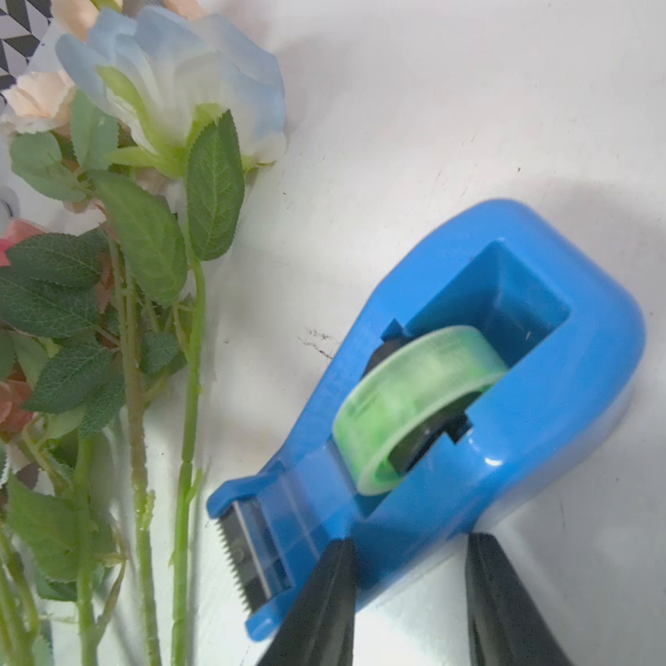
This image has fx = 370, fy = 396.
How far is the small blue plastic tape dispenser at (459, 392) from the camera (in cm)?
8.2
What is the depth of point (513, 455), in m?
0.070
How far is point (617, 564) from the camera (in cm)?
9.6
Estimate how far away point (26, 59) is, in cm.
40.6
